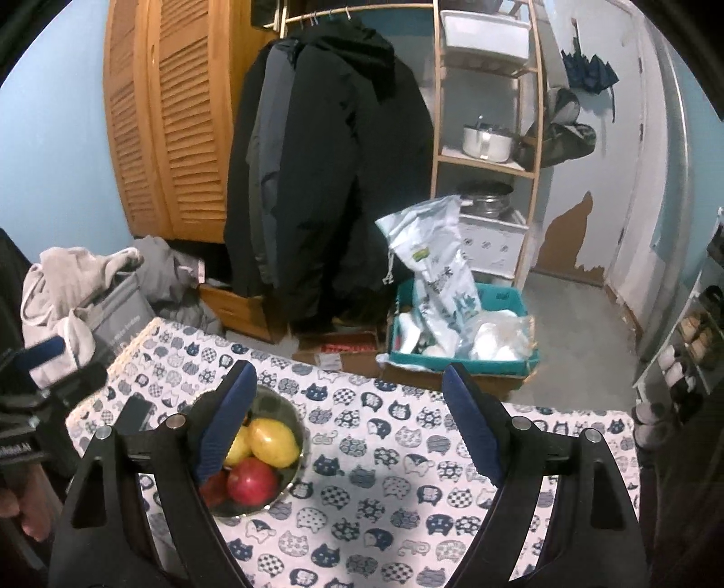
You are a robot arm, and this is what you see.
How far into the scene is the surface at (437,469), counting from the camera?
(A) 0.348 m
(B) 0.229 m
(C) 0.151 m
A
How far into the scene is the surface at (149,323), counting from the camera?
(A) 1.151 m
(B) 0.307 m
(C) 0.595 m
C
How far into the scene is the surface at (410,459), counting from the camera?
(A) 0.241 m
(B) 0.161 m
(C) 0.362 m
C
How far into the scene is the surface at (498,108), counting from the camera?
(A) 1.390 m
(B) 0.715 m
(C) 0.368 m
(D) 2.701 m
B
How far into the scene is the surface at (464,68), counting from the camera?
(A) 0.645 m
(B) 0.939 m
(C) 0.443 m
A
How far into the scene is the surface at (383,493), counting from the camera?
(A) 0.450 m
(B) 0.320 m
B
